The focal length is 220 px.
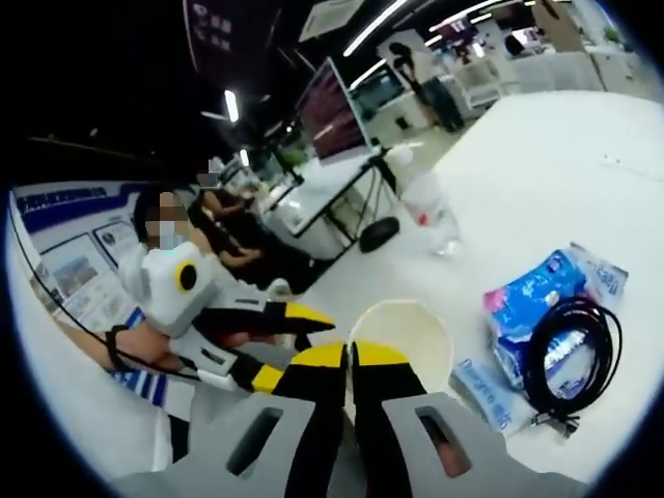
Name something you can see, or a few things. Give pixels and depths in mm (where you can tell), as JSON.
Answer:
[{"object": "blue packets", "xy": [534, 296]}, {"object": "coiled black cable", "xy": [571, 348]}, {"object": "cup", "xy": [403, 330], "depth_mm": 125}]

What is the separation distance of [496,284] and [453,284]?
0.06 meters

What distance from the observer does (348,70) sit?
369.2 centimetres

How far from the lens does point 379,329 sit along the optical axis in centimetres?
12.4

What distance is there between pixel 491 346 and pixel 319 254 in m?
1.72

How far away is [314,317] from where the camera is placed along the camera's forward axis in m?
0.19

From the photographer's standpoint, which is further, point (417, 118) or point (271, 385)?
point (417, 118)

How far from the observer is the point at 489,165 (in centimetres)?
39.1

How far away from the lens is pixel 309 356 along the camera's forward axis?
0.09 meters

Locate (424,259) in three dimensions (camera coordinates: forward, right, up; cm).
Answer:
(33.8, 13.5, -2.6)

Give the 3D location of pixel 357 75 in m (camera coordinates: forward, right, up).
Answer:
(3.693, 0.345, 3.608)

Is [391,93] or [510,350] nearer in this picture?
[510,350]

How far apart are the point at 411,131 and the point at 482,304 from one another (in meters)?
4.41

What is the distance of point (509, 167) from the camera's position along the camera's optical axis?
1.110 ft

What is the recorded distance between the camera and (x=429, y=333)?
12.3cm

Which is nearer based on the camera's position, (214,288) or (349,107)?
(214,288)

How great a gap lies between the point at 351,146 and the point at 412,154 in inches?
10.71

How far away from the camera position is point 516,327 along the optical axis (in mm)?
143
